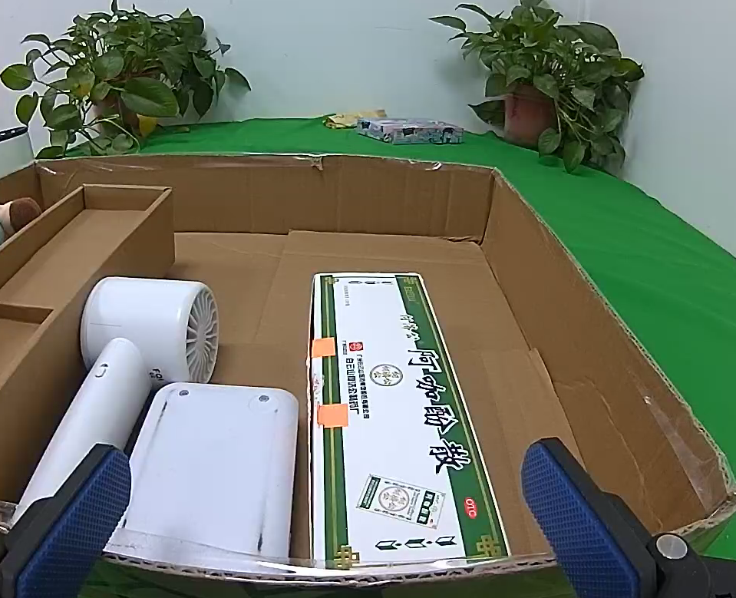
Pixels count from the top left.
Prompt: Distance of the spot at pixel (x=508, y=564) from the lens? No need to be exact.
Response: roughly 0.10m

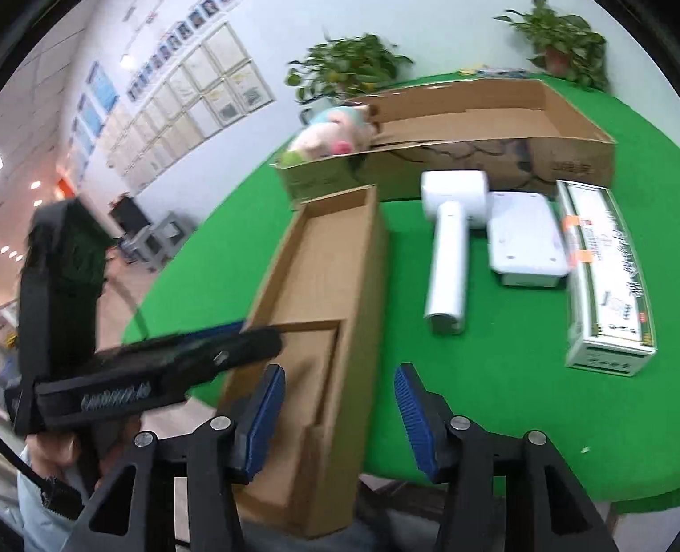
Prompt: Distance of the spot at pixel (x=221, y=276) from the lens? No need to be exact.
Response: roughly 0.36m

